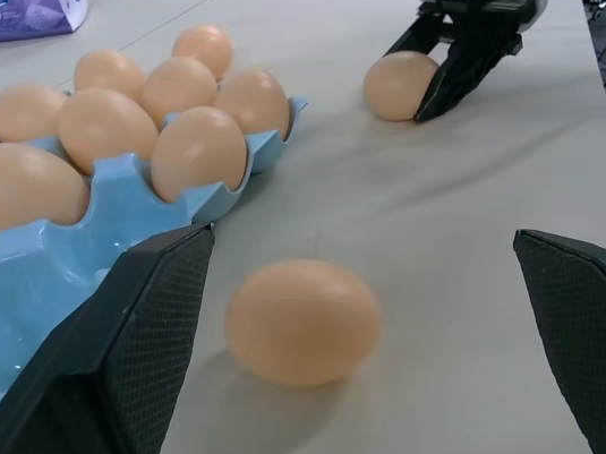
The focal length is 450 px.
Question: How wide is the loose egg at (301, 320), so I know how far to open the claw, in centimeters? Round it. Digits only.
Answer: 5

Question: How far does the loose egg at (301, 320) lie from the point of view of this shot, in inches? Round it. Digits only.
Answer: 5

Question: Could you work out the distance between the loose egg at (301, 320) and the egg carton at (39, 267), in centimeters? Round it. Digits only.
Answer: 10

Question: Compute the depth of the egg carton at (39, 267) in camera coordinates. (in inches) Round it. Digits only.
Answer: 6

